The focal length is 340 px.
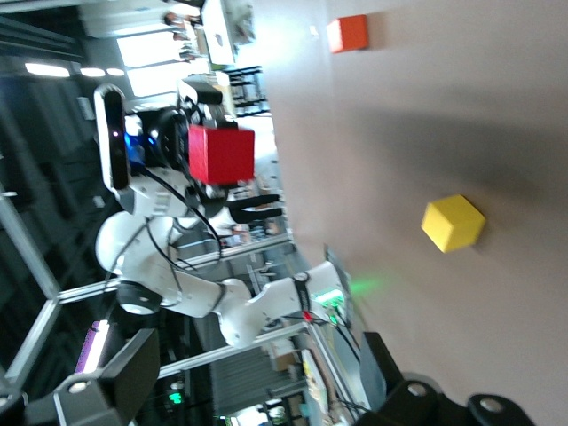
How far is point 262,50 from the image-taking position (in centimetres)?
138.1

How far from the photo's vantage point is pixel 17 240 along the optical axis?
1.445 m

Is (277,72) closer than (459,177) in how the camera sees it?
No

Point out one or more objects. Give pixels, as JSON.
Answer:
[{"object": "held red block", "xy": [220, 153]}]

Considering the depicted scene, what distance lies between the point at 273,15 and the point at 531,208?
1.025m

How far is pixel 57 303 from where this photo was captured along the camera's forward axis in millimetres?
1601

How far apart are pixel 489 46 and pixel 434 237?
0.753 feet

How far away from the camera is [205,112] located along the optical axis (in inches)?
14.17

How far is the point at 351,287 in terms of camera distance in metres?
1.031

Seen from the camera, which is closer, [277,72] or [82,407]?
[82,407]

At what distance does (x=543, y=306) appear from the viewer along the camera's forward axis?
14.64 inches

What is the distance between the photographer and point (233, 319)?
0.989 metres

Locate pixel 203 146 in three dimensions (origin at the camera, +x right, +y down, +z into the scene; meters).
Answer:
(-0.078, -0.064, 0.323)

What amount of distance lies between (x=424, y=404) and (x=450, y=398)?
641 mm

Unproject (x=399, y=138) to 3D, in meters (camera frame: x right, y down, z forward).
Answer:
(0.188, -0.125, 0.568)

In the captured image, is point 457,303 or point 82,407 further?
point 457,303

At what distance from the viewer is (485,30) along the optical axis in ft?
1.177

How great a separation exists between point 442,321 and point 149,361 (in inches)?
21.91
